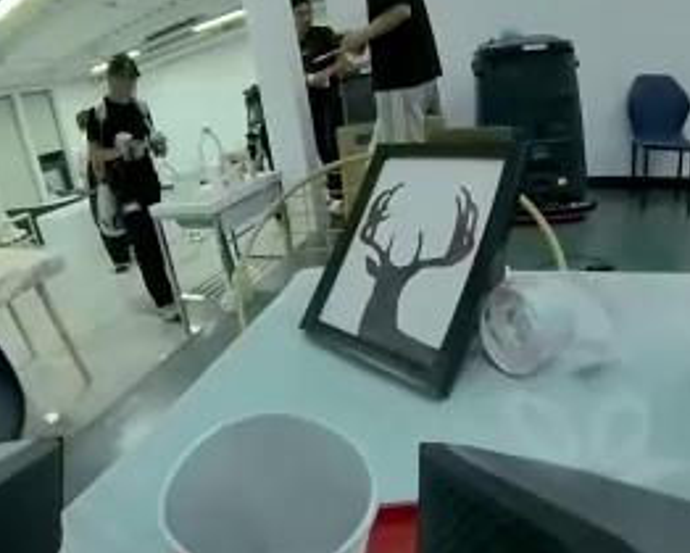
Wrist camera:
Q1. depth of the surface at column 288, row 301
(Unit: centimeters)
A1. Approximately 43.0 centimeters.

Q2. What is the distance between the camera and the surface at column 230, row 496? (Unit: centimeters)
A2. Approximately 15.0 centimeters.

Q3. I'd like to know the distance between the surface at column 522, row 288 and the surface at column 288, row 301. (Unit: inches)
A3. Approximately 9.3 inches.

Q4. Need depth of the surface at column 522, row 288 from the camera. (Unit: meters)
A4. Approximately 0.291 meters.

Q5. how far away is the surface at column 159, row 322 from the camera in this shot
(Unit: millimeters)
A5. Approximately 2184 millimeters.

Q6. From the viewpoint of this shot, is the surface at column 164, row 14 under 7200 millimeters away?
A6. Yes.

